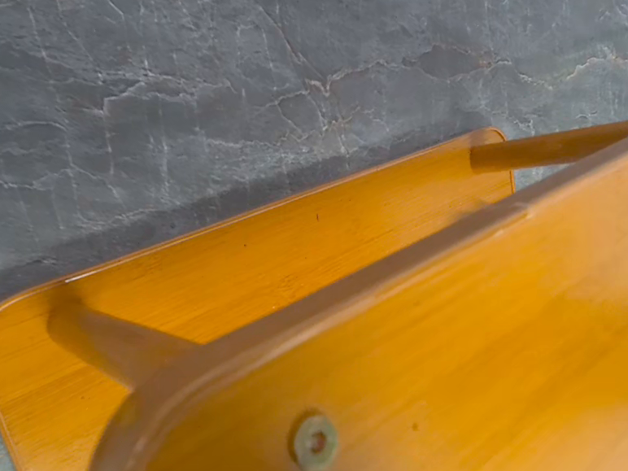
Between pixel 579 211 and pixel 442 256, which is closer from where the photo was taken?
pixel 442 256

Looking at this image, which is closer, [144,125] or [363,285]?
[363,285]

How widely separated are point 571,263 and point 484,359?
3.5 cm

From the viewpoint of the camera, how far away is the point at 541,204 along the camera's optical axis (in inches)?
4.40

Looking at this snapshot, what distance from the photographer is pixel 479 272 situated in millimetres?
97

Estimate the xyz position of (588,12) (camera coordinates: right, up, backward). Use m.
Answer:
(0.189, 0.141, -0.415)

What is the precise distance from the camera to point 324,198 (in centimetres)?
26.1

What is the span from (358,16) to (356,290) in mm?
223

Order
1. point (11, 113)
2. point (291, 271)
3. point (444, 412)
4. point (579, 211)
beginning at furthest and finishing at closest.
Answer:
point (291, 271)
point (11, 113)
point (579, 211)
point (444, 412)

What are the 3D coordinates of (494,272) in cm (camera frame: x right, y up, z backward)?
(3.2, -0.7, -9.9)

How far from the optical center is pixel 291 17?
0.832 ft

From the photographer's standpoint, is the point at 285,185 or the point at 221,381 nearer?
the point at 221,381

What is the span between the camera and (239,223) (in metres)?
0.231

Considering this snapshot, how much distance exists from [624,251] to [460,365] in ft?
0.215

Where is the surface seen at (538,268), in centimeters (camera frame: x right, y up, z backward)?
(4.3, -0.7, -10.9)

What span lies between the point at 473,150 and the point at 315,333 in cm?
27.3

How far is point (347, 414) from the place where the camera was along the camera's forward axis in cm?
7.6

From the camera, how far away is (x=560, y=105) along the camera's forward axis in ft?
1.287

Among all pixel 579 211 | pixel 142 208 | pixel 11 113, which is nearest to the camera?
pixel 579 211

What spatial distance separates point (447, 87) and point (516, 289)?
232 millimetres

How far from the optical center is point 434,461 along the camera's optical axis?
87 mm

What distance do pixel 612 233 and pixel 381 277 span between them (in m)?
0.074

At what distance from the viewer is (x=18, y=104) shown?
18.2cm
